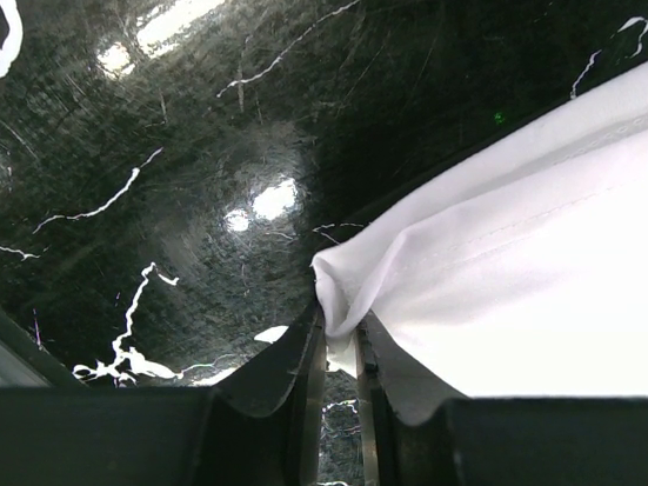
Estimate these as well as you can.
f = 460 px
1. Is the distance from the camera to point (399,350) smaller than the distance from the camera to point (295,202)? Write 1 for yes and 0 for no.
1
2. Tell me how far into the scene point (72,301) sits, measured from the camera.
about 0.160 meters
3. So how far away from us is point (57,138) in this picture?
about 0.131 meters
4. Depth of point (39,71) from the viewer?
about 0.123 meters
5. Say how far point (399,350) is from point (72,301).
about 0.118 meters
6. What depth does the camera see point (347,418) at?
about 0.176 meters
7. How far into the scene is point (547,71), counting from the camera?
about 0.110 meters
